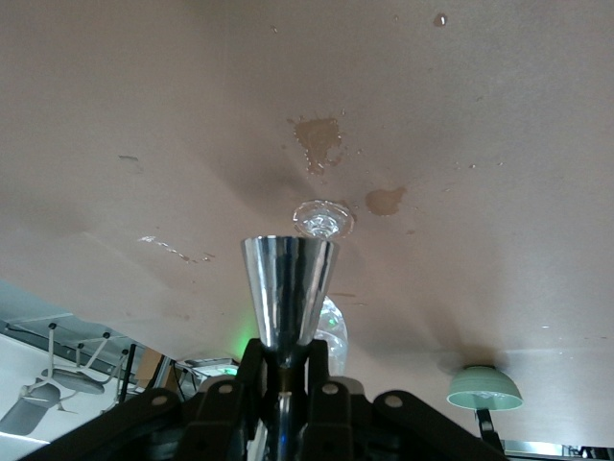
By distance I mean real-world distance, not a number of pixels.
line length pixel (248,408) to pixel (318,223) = 306 mm
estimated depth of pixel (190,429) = 93 mm
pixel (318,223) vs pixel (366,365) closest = pixel (318,223)
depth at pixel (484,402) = 761 mm
